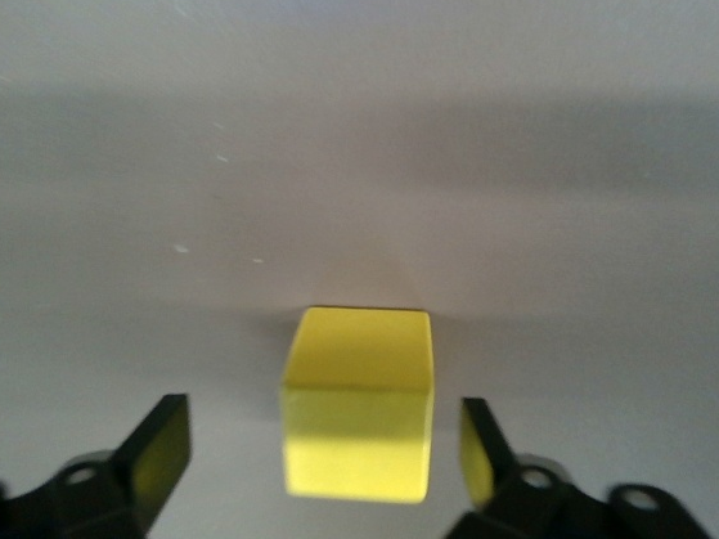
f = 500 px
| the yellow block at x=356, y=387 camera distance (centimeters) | 15 |
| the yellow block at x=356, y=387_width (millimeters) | 47 |
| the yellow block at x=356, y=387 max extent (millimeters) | 67 |
